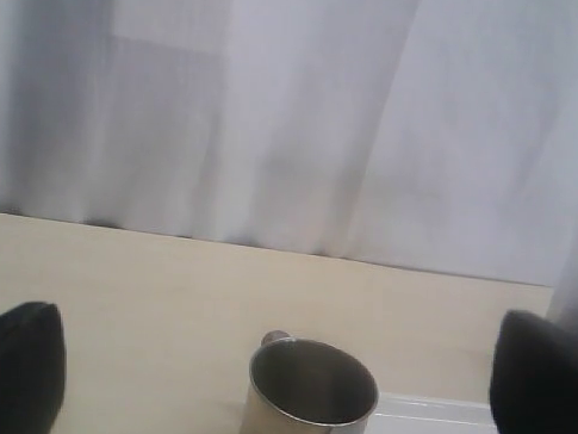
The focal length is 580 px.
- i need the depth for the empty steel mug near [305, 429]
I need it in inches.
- 13.0in
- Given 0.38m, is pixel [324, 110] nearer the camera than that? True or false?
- False
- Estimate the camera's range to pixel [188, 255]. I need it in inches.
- 26.0in
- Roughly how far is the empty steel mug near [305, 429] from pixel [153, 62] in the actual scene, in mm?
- 421mm
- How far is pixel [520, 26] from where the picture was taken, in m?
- 0.636m
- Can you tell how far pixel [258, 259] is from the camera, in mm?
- 686mm
